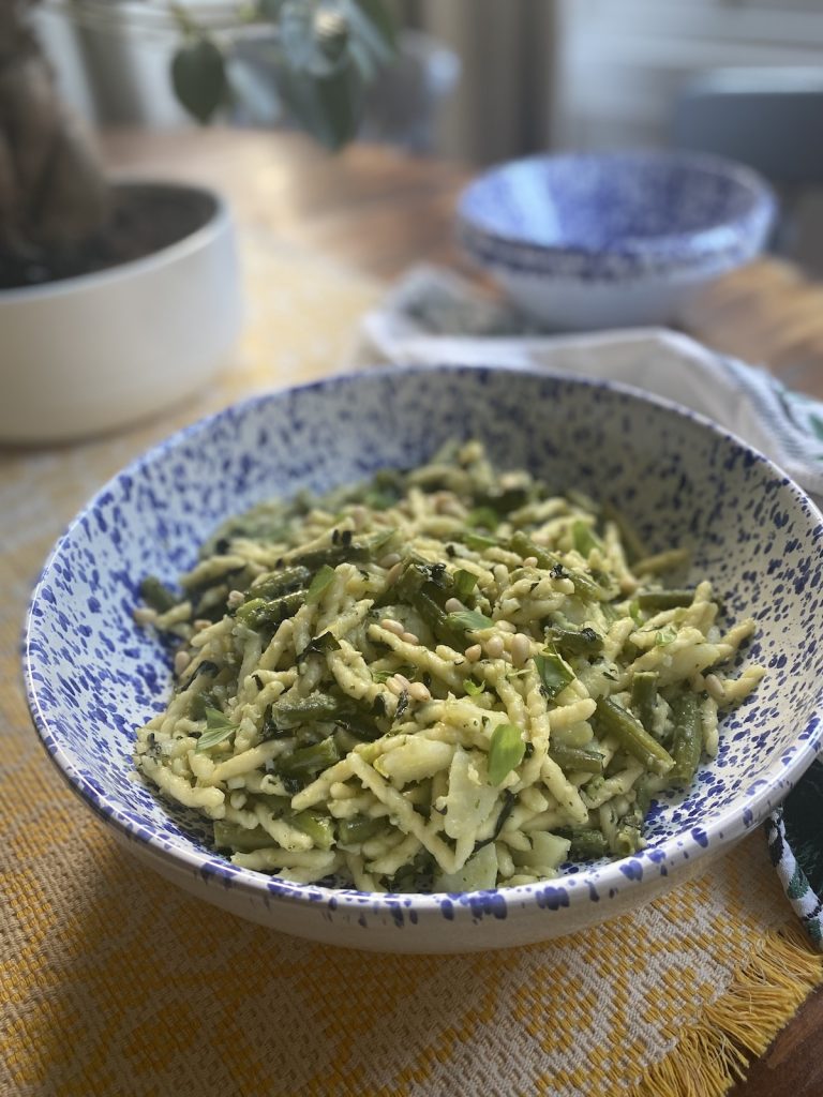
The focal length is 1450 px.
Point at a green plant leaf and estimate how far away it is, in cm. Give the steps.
Pixel: (324, 103)
Endpoints: (279, 71), (357, 128)
Span in pixels = √((357 − 279)² + (128 − 71)²) = 97 px
True span ≈ 4.7 cm
Depth = focal length × true span ÷ span in pixels = 1450 × 4.7 ÷ 97 = 70.3 cm
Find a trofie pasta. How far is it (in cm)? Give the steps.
Pixel: (433, 682)
Endpoints: (139, 731), (759, 670)
Span in pixels = √((759 − 139)² + (731 − 670)²) = 623 px
True span ≈ 23.1 cm
Depth = focal length × true span ÷ span in pixels = 1450 × 23.1 ÷ 623 = 53.8 cm
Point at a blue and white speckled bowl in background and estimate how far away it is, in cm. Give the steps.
Pixel: (612, 233)
Endpoints: (461, 241), (773, 218)
Span in pixels = √((773 − 461)² + (241 − 218)²) = 313 px
True span ≈ 18.3 cm
Depth = focal length × true span ÷ span in pixels = 1450 × 18.3 ÷ 313 = 84.8 cm
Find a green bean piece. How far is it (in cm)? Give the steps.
Pixel: (327, 715)
Endpoints: (270, 709), (374, 720)
Span in pixels = √((374 − 270)² + (720 − 709)²) = 105 px
True span ≈ 3.8 cm
Depth = focal length × true span ÷ span in pixels = 1450 × 3.8 ÷ 105 = 52.5 cm
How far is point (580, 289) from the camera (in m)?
0.77
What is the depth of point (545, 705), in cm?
52.4
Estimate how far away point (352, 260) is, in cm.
93.0
